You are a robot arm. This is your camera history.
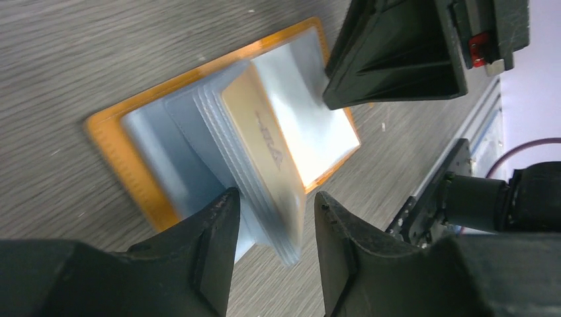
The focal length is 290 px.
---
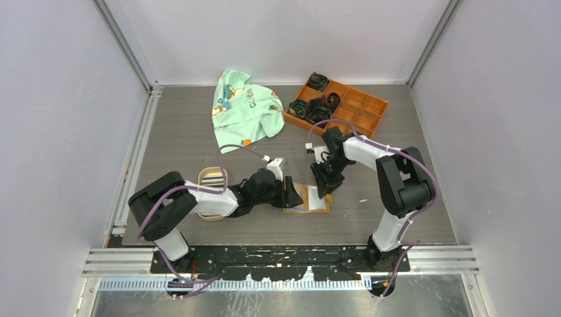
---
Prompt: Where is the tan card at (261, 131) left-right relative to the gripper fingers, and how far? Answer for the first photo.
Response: 0.7 cm to the left

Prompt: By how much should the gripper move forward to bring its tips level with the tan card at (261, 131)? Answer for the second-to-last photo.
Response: around 1.9 cm

